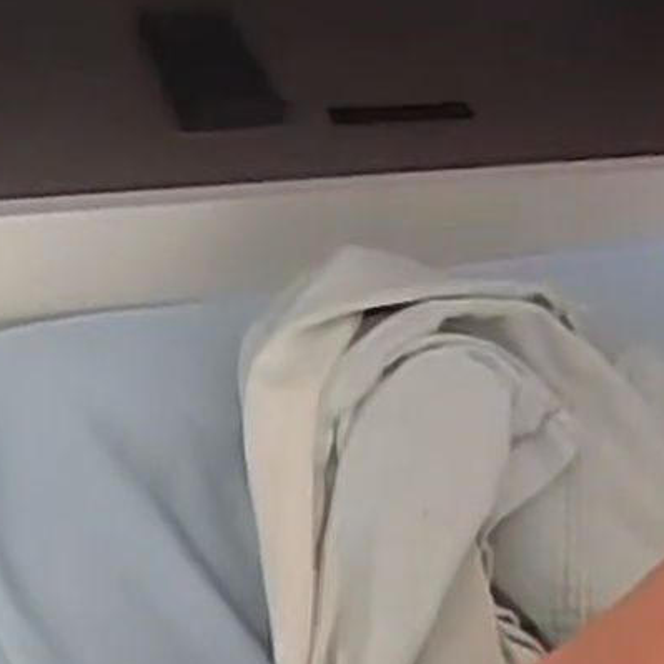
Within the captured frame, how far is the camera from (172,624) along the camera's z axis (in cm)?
63.0

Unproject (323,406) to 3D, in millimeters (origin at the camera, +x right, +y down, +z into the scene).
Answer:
(-4, 34, 606)

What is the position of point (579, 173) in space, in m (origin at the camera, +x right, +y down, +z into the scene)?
(0.164, -0.106, 0.887)

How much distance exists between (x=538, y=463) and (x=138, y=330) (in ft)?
0.952

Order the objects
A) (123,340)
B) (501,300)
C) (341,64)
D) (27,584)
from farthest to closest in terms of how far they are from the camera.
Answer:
(341,64), (123,340), (501,300), (27,584)

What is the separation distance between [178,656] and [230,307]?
28.0cm

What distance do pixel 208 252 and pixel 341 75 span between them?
0.461 metres

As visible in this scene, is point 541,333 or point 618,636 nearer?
point 618,636

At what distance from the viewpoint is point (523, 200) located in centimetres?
87.7

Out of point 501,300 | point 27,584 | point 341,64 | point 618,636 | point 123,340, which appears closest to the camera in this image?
point 618,636

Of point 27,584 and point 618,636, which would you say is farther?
point 27,584

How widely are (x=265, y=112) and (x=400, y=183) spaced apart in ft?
0.365

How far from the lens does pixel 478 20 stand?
134.1cm

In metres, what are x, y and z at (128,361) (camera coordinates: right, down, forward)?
(-0.122, 0.018, 0.783)

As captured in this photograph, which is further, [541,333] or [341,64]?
[341,64]

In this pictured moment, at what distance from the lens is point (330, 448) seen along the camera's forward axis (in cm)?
60.6

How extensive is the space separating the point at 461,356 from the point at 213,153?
0.316m

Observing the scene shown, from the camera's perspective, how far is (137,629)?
24.59 inches

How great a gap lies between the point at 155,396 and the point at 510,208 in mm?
273

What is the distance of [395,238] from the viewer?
85.8 centimetres

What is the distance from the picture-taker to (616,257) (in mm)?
916

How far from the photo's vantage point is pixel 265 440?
60.3cm

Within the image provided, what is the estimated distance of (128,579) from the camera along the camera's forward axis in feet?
2.112
